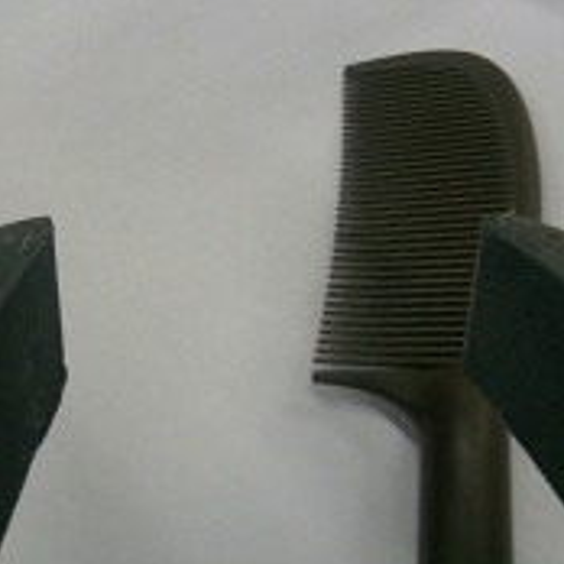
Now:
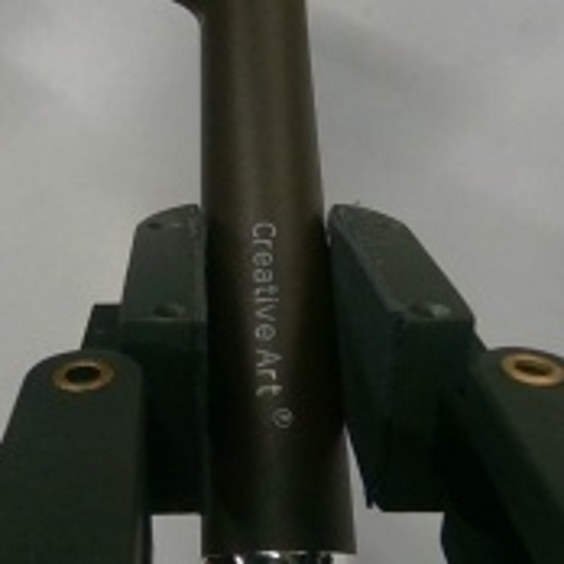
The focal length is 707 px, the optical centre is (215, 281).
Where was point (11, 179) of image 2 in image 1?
out of view
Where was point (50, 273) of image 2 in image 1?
out of view
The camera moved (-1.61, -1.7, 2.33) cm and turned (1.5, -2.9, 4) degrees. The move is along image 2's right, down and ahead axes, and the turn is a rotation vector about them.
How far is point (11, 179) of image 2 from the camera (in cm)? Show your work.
Same point in image 1: out of view, so can't triangulate
Depth: about 24.9 cm
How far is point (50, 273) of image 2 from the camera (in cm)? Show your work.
Same point in image 1: out of view, so can't triangulate
Depth: about 22.2 cm
